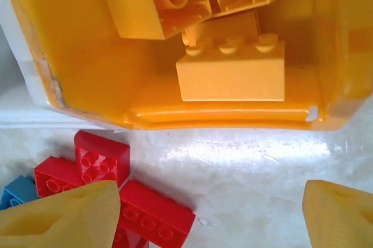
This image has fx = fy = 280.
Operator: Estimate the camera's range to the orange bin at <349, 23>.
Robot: 76 mm
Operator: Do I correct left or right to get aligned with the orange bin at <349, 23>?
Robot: Right
